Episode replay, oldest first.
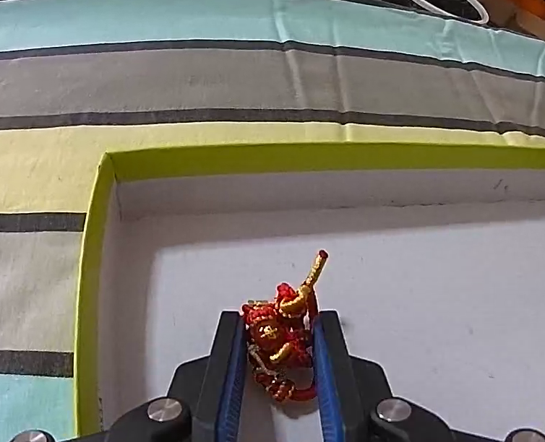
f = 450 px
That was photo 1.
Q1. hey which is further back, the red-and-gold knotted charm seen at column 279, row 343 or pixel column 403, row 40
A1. In terms of distance to the camera, between the red-and-gold knotted charm seen at column 279, row 343 and pixel column 403, row 40 the larger belongs to pixel column 403, row 40.

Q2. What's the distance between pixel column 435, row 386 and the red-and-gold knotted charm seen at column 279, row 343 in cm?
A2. The actual distance between pixel column 435, row 386 and the red-and-gold knotted charm seen at column 279, row 343 is close to 5.6 cm.

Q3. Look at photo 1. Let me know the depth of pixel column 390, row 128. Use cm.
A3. Looking through the camera, pixel column 390, row 128 is about 20.1 cm away.

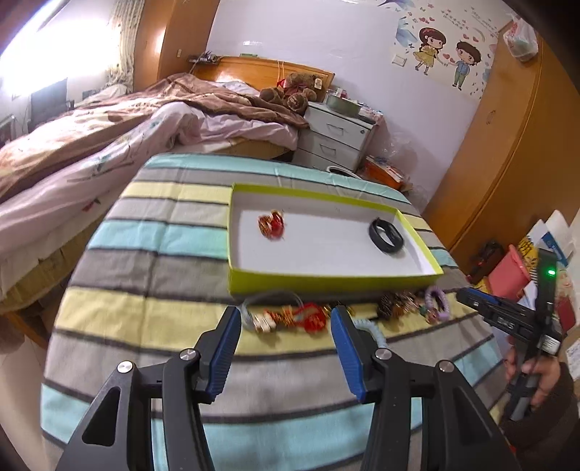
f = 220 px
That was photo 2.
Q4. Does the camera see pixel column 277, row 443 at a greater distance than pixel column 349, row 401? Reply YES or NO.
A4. NO

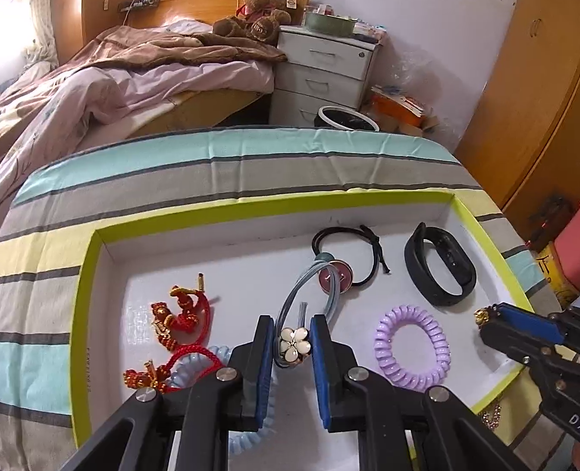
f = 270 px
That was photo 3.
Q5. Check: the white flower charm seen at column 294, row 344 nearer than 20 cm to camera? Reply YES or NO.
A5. YES

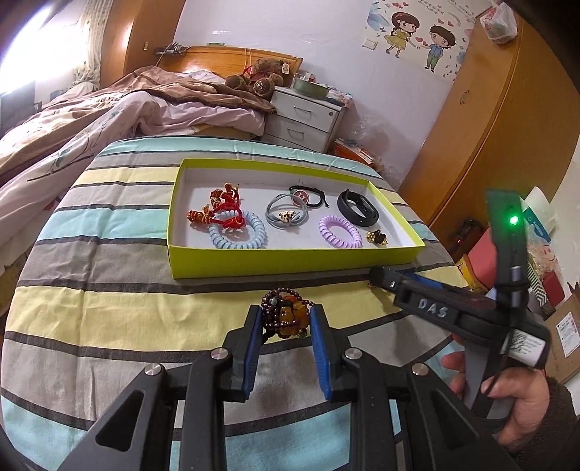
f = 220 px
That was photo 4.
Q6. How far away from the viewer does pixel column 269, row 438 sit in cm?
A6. Relative to the camera, pixel column 269, row 438 sits at a depth of 9.8 cm.

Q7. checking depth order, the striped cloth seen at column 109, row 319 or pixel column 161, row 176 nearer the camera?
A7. In the depth comparison of the striped cloth seen at column 109, row 319 and pixel column 161, row 176, the closer one is the striped cloth seen at column 109, row 319.

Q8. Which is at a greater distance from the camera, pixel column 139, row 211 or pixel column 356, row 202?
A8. Depth comparison of pixel column 139, row 211 and pixel column 356, row 202: the farther is pixel column 356, row 202.

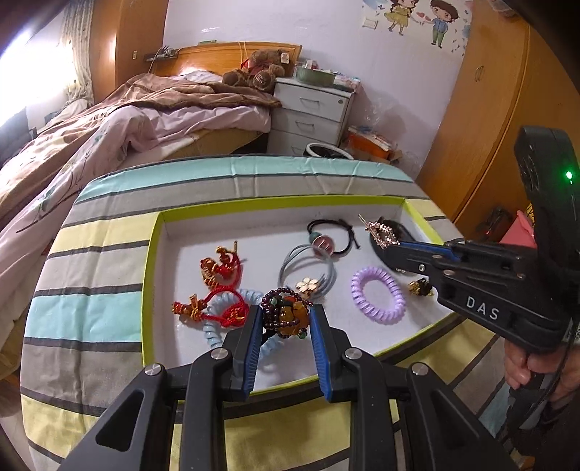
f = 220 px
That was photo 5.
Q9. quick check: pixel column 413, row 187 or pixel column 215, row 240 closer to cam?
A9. Comparing pixel column 413, row 187 and pixel column 215, row 240, the smaller distance from the camera belongs to pixel column 215, row 240.

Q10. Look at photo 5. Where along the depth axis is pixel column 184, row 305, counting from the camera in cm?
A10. The camera's distance to pixel column 184, row 305 comes out to 13.9 cm.

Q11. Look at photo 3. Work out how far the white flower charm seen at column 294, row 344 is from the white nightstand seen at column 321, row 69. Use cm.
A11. Between the white flower charm seen at column 294, row 344 and the white nightstand seen at column 321, row 69, the distance is 111.6 cm.

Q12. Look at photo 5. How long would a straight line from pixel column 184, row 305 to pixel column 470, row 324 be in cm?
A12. Straight-line distance, pixel column 184, row 305 to pixel column 470, row 324: 28.2 cm.

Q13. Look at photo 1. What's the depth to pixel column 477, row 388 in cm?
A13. Along the camera's viewing axis, pixel column 477, row 388 is 13.3 cm out.

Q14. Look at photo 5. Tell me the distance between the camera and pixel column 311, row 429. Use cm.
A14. Measured from the camera, pixel column 311, row 429 is 10.9 cm away.

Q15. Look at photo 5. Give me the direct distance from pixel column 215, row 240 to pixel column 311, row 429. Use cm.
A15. As the crow flies, pixel column 215, row 240 to pixel column 311, row 429 is 17.3 cm.

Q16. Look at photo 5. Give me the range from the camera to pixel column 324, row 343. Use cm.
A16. The distance from the camera to pixel column 324, row 343 is 8.7 cm.

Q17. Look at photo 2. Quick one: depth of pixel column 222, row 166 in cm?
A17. Judging by eye, pixel column 222, row 166 is 36.9 cm from the camera.

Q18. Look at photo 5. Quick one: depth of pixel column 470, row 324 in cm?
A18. Measured from the camera, pixel column 470, row 324 is 17.7 cm away.

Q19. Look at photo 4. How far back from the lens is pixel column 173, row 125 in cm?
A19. Along the camera's viewing axis, pixel column 173, row 125 is 64.2 cm out.

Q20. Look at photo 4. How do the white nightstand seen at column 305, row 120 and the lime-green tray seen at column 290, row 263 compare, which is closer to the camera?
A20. Of the two, the white nightstand seen at column 305, row 120 and the lime-green tray seen at column 290, row 263, the one nearest the camera is the lime-green tray.

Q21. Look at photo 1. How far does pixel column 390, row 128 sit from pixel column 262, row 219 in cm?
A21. distance from pixel column 262, row 219 to pixel column 390, row 128 is roughly 8.6 cm

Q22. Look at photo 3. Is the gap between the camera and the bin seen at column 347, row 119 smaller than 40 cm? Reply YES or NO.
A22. NO

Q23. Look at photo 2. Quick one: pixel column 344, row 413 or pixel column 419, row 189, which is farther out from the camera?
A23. Of pixel column 419, row 189 and pixel column 344, row 413, the more distant from the viewpoint is pixel column 419, row 189.

